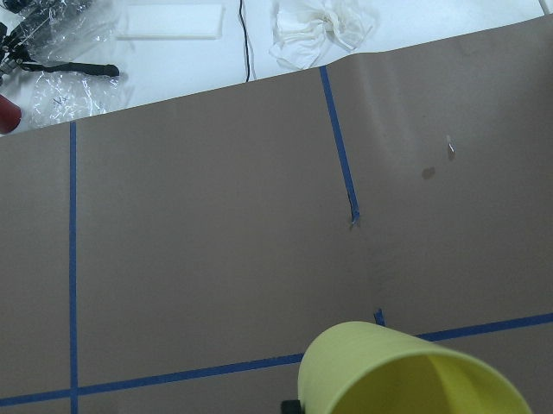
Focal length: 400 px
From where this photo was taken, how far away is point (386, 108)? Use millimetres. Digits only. 562
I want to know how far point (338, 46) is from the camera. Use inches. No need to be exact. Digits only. 28
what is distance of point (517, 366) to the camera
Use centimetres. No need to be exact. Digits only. 45
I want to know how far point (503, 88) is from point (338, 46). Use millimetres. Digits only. 295
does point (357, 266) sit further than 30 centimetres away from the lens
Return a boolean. True
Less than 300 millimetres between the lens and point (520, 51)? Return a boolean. False
